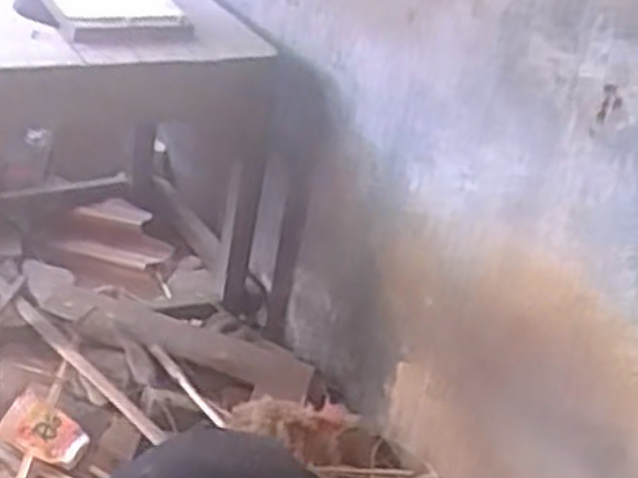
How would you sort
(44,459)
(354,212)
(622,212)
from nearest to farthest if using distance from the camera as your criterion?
(622,212) → (44,459) → (354,212)

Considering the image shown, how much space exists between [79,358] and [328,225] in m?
0.383

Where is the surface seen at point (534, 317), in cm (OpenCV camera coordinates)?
(20.8, 7.8, 95.8)

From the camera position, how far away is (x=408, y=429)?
1159 mm

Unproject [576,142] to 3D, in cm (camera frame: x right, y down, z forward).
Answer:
(22.3, -8.3, 87.8)

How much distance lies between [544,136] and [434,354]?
1.037 feet

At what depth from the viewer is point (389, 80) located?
1.132 meters

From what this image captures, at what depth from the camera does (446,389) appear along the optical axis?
1110 millimetres

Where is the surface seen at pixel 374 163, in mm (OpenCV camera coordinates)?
(66, -91, 1183)

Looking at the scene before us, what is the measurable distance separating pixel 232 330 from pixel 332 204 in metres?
0.253

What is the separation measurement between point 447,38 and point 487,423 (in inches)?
16.19

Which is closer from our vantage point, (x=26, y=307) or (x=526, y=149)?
(x=526, y=149)

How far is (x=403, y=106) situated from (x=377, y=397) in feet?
1.229

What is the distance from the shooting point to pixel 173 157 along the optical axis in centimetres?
168.9

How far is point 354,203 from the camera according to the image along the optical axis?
1.234 metres

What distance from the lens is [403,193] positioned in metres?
1.134

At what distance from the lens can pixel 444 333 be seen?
1099mm

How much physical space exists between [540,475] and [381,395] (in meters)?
0.279

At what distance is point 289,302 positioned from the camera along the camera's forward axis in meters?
1.402

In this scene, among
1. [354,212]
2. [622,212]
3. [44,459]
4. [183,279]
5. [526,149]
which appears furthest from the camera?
[183,279]

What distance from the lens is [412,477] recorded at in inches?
44.43

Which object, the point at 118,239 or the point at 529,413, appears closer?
the point at 529,413

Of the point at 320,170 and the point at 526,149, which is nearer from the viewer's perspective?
the point at 526,149
